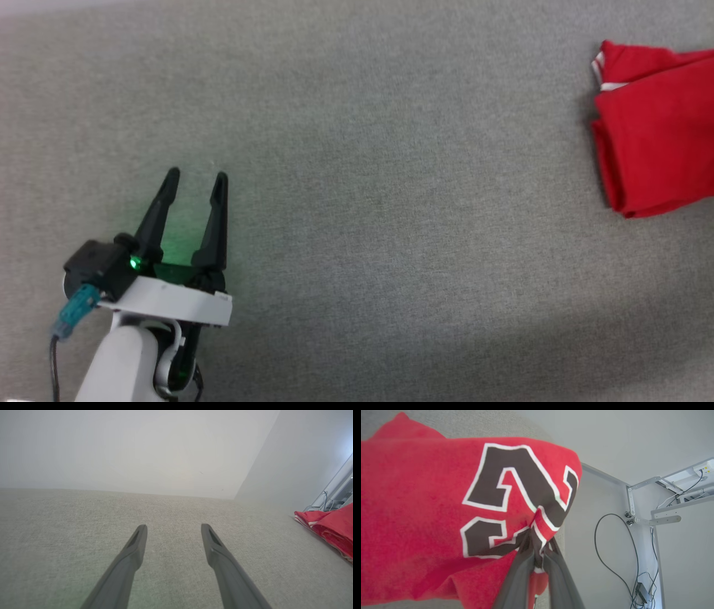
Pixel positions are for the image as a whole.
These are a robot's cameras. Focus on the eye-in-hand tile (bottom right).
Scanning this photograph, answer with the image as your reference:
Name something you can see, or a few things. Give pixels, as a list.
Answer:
- garment (443,514)
- grey panel (604,526)

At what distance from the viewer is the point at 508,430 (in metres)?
0.27

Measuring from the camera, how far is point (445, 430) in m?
0.20

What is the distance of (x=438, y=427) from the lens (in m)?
0.19
